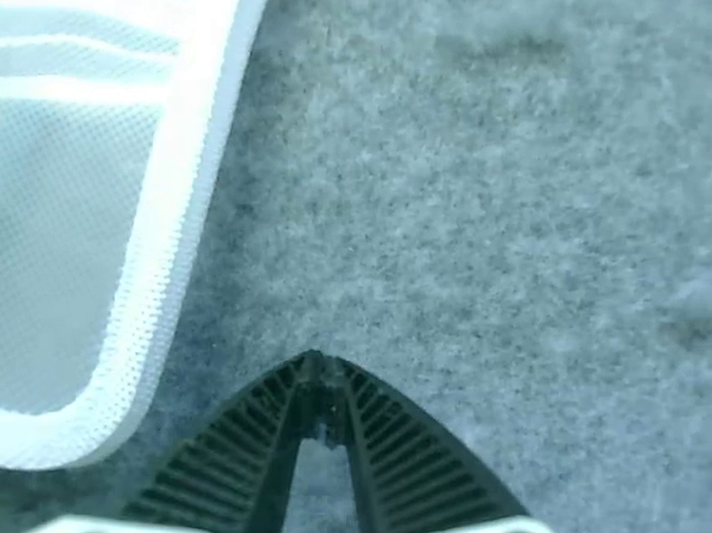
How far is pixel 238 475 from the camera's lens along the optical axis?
0.090 meters

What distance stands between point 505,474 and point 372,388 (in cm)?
4.6

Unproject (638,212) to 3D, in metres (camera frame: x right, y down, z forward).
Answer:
(0.072, -0.014, 0.139)

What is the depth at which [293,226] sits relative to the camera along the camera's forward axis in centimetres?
14.5

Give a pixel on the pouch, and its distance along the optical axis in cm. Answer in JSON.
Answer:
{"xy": [168, 252], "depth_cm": 11.7}

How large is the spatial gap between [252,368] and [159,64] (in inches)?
3.51

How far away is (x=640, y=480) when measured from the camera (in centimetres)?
13.0

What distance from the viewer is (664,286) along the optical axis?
136mm

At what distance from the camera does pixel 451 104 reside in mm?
147

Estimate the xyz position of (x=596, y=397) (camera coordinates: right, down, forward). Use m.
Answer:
(0.059, 0.032, 0.133)

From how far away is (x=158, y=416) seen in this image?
0.140 meters

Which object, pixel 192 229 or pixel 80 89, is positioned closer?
pixel 192 229

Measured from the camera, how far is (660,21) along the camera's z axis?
14.6cm

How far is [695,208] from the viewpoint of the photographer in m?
0.138

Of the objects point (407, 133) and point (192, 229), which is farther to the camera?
point (407, 133)

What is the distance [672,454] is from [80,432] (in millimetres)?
134

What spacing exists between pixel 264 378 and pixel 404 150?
0.071 meters
